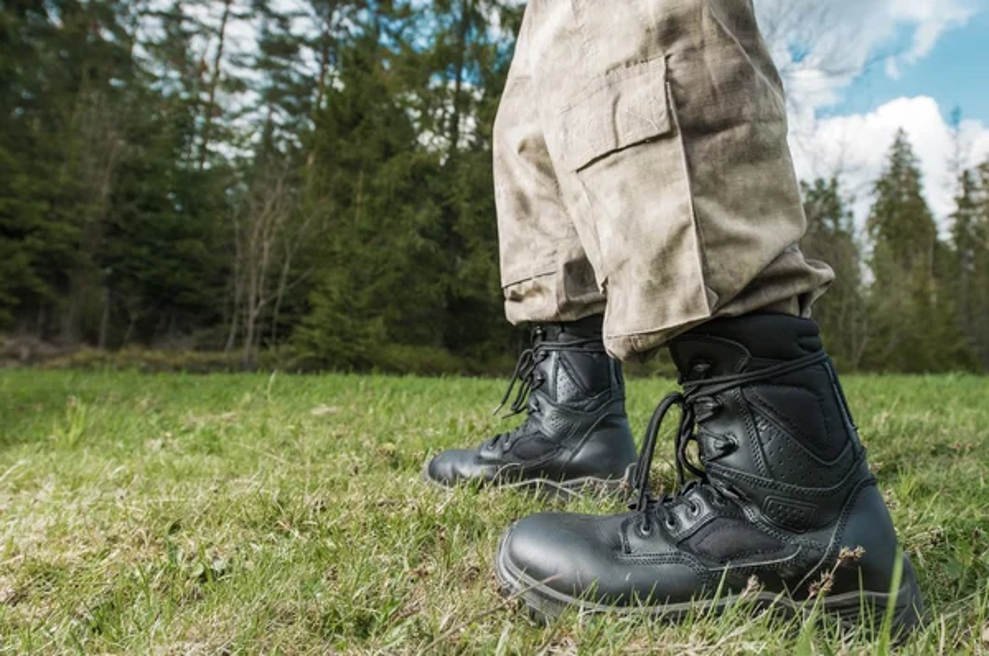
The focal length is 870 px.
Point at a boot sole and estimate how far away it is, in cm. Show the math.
Pixel: (674, 612)
Edges: (500, 589), (922, 612)
Size in pixels = sqrt((922 - 500)**2 + (612 - 589)**2) = 423 px
Real size ~ 30.3 cm
Distance = focal length * real size / size in pixels = 870 * 30.3 / 423 = 62.3 cm
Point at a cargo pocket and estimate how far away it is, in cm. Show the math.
Pixel: (637, 200)
Edges: (610, 74), (663, 328)
Size in pixels = sqrt((663 - 610)**2 + (328 - 74)**2) = 259 px
Real size ~ 19.1 cm
Distance = focal length * real size / size in pixels = 870 * 19.1 / 259 = 64.2 cm
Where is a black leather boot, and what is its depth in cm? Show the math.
Pixel: (737, 500)
Edges: (506, 589), (859, 447)
Size in pixels = sqrt((859 - 506)**2 + (589 - 447)**2) = 380 px
Real size ~ 28.0 cm
Distance = focal length * real size / size in pixels = 870 * 28.0 / 380 = 64.1 cm
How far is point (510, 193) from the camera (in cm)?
96.4
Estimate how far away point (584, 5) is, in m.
0.68
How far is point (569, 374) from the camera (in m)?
0.92
